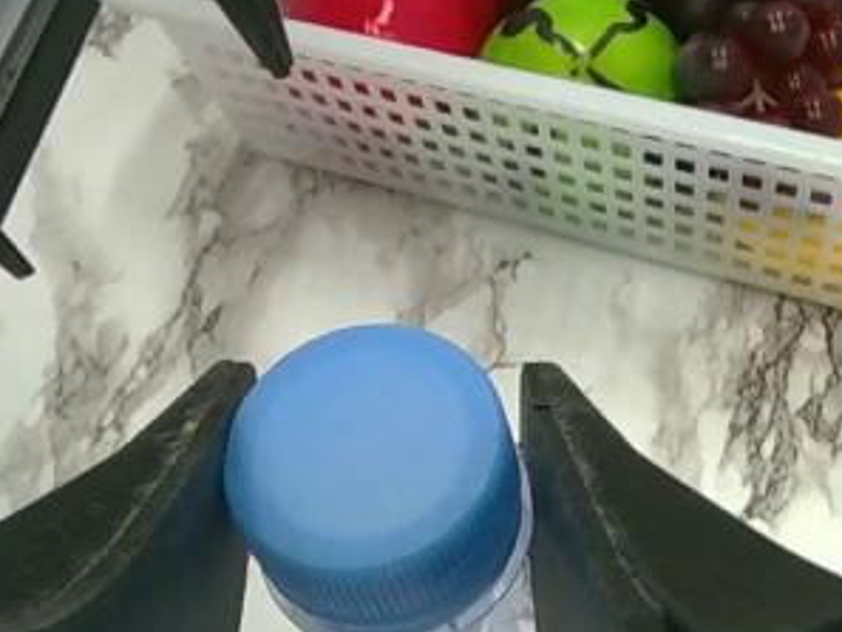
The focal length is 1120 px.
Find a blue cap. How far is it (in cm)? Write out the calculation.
Location: (372, 466)
Edges: (326, 336), (425, 631)
Apparent size = sqrt((425 - 326)**2 + (631 - 336)**2) = 311 px
Actual size ~ 3.5 cm
Distance from the camera = focal length * actual size / apparent size = 1120 * 3.5 / 311 = 12.6 cm
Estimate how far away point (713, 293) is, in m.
0.413
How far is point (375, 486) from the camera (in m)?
0.117
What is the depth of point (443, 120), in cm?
38.5
